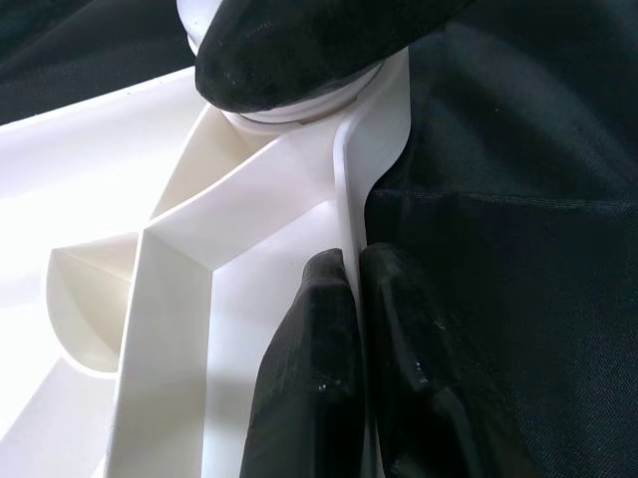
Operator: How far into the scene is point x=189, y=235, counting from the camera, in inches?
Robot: Roughly 5.0 inches from the viewpoint.
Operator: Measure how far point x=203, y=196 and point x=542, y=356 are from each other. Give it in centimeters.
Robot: 9.7 centimeters or so.
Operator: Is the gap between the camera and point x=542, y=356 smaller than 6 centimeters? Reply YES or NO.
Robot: NO
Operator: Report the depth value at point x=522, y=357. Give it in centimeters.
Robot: About 9.6 centimeters from the camera.
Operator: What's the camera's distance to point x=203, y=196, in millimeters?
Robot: The depth is 117 millimeters.
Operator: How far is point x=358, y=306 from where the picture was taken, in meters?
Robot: Roughly 0.077 meters.
